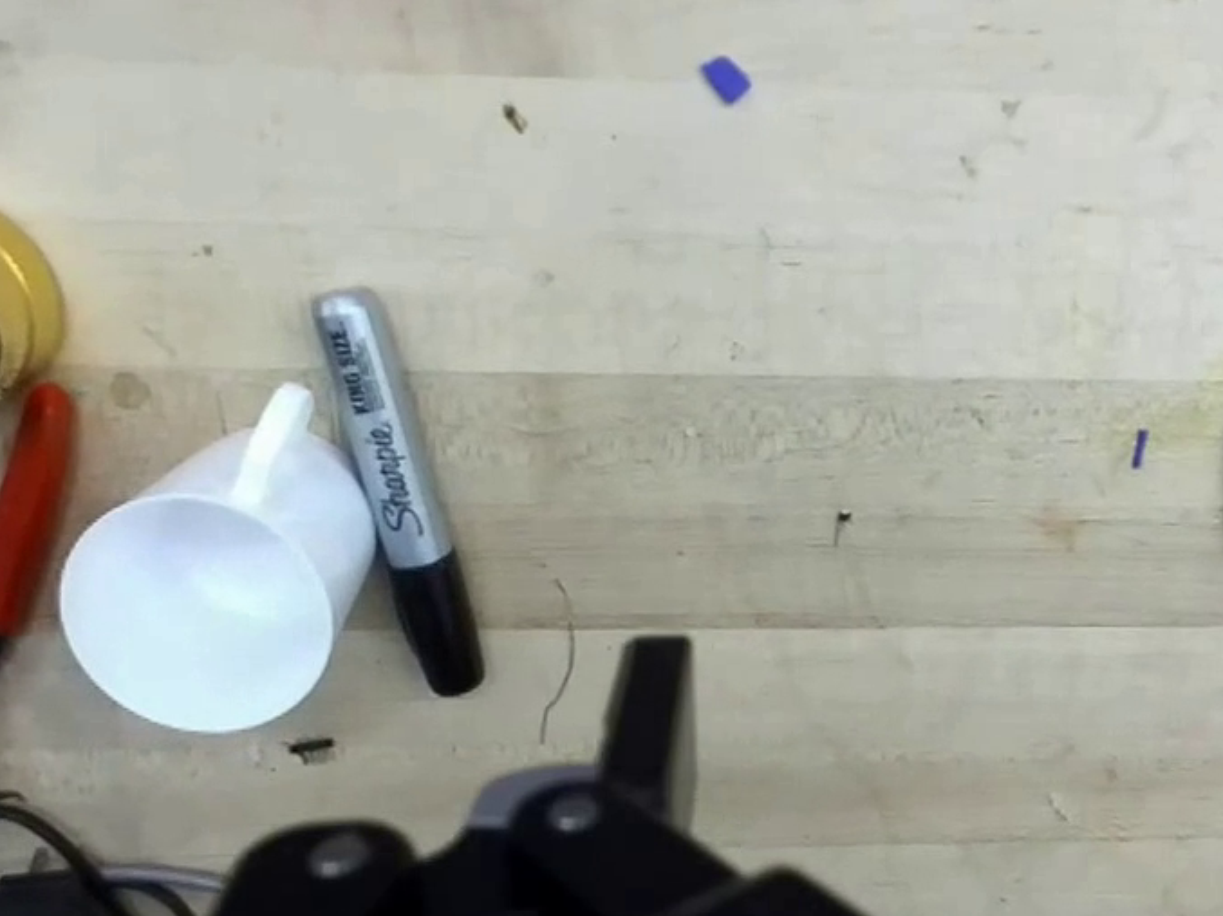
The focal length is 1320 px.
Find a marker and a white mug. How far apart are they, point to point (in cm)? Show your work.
Marker: at (353, 320), depth ≈ 40.6 cm
White mug: at (215, 570), depth ≈ 36.5 cm
Difference across the image ≈ 8.0 cm
Depth difference = 40.6 − 36.5 = 4.1 cm
Total distance = √(difference across the image² + depth difference²) = √(8.0² + 4.1²) = 9.0 cm
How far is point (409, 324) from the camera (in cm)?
42.7
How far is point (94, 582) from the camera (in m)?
0.363
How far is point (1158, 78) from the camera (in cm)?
41.9
